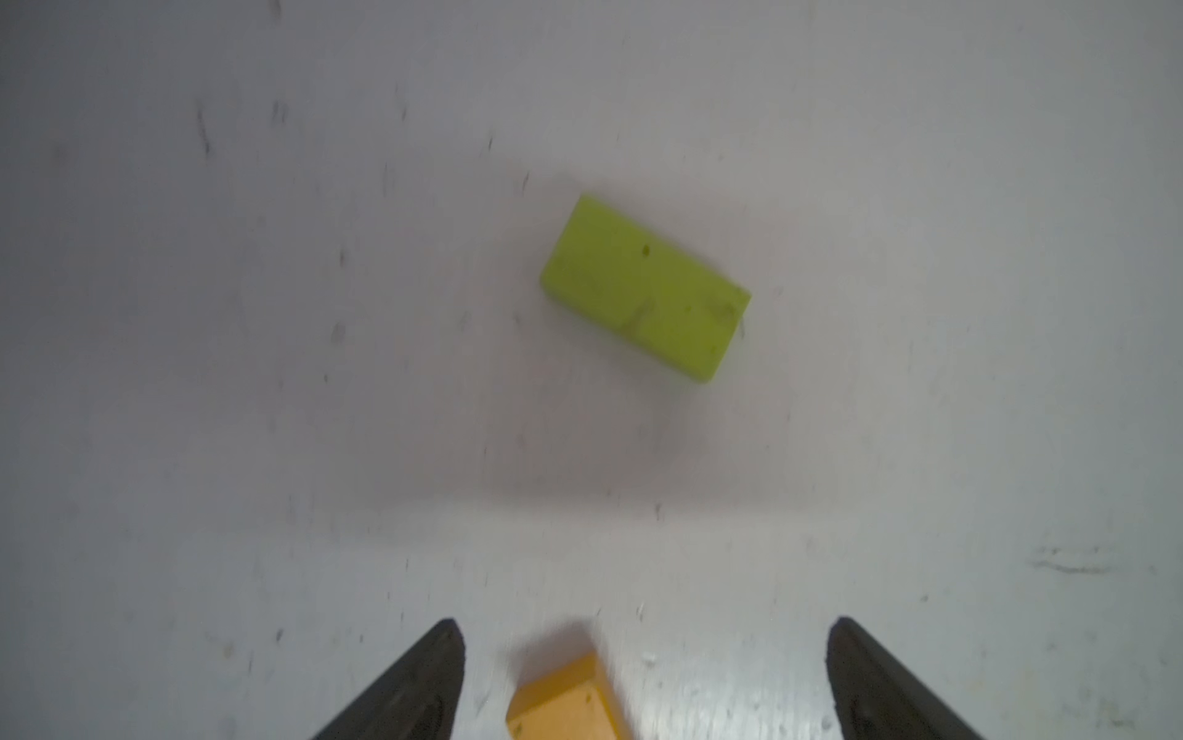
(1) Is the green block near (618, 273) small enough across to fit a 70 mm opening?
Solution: Yes.
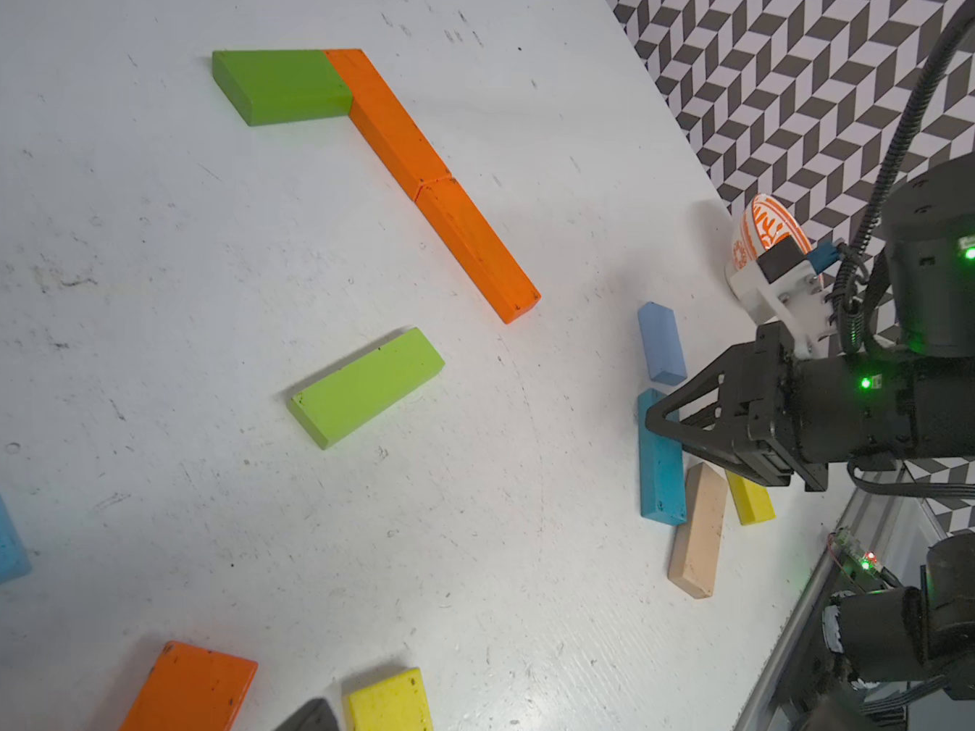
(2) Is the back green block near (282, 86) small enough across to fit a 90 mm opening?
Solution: Yes.
